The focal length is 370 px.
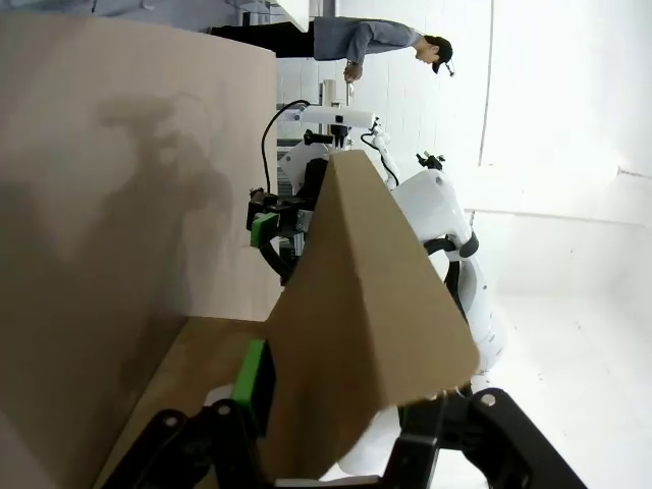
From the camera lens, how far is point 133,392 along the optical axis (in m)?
0.25

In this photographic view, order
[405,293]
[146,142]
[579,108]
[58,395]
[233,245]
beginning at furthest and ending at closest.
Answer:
1. [579,108]
2. [233,245]
3. [146,142]
4. [58,395]
5. [405,293]

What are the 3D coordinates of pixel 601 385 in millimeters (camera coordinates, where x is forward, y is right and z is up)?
(3104, 3058, -1507)

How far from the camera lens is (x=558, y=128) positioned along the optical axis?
3.54m

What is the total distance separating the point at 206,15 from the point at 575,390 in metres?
4.64

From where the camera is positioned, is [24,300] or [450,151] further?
[450,151]

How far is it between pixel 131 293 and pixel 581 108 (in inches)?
185.51

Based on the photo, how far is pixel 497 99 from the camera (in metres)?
3.49

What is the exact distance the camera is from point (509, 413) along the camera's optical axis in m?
0.09

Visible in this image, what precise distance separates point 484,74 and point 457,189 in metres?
1.37

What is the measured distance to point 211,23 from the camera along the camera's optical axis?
6.166ft

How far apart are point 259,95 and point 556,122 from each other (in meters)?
4.21

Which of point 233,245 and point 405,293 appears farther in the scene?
point 233,245

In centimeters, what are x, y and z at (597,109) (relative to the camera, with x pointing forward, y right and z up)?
(332.3, 321.4, 166.5)

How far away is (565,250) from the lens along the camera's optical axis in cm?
433.2

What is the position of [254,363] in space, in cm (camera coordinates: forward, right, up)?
(13.4, -2.7, -4.3)

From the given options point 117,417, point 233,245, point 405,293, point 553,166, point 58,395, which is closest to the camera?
point 405,293

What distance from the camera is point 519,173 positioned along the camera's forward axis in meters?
3.90

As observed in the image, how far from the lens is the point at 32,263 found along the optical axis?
0.15 m

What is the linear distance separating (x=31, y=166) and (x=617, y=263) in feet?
20.17

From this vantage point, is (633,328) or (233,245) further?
(633,328)

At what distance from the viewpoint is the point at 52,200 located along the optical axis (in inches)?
6.27

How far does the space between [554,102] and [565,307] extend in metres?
2.81
